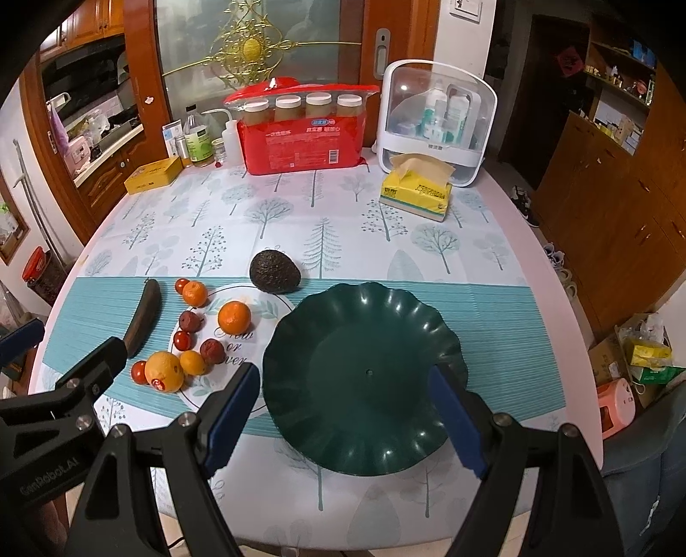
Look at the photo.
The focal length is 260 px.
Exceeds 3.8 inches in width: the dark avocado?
No

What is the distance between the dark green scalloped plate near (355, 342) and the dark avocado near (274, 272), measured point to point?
5.5 inches

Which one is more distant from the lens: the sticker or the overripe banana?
The overripe banana

